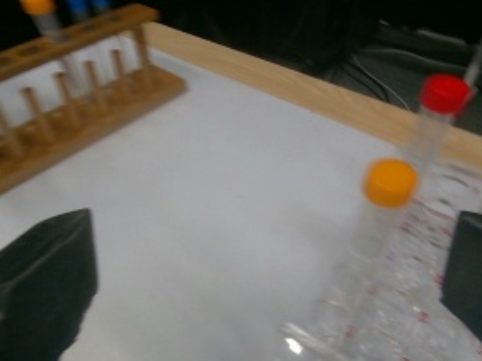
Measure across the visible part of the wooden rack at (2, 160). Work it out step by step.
Actual size ≈ 10.8 cm
Edge pixels: (24, 43), (68, 155)
Size in pixels = √((68 − 24)² + (155 − 43)²) = 120 px
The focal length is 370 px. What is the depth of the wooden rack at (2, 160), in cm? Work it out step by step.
Distance = focal length × actual size ÷ size in pixels = 370 × 10.8 ÷ 120 = 33.3 cm
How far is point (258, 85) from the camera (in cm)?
47.8
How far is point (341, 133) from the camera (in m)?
0.372
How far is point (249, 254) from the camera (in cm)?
27.7
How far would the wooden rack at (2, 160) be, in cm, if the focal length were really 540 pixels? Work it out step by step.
Distance = focal length × actual size ÷ size in pixels = 540 × 10.8 ÷ 120 = 48.6 cm
